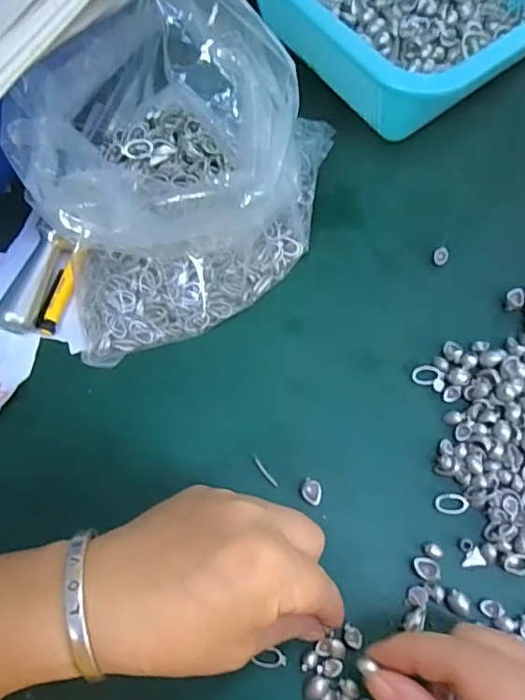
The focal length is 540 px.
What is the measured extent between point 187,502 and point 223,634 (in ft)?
0.185

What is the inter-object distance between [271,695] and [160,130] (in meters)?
0.302

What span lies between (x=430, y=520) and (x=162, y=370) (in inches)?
6.50

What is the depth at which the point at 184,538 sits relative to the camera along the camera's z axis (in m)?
0.210

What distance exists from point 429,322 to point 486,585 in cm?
14.3

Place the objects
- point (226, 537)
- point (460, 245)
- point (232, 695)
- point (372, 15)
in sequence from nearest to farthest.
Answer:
point (226, 537) → point (232, 695) → point (460, 245) → point (372, 15)

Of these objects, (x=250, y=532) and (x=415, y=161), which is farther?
(x=415, y=161)

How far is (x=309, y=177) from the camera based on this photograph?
336mm

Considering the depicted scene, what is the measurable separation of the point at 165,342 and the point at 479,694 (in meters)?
0.219

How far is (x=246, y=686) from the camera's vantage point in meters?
0.245

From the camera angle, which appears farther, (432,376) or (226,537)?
(432,376)

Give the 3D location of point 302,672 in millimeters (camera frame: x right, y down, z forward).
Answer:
(19, 153, 247)

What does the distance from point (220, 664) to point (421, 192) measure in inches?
11.39

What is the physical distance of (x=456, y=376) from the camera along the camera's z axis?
0.980ft

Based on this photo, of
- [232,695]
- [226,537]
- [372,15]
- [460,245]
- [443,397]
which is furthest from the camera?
[372,15]

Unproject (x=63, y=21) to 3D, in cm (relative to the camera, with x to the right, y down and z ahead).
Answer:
(-9.1, -14.9, 25.2)

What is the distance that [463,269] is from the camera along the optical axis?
0.329 metres

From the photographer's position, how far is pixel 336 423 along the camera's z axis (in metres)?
0.290

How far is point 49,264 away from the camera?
12.37 inches

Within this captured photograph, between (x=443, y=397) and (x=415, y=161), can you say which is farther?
(x=415, y=161)

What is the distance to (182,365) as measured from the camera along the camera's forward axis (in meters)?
0.306

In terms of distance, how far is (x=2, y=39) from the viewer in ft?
0.788

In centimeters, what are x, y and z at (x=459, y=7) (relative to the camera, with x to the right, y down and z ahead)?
(13.1, -22.7, 37.9)
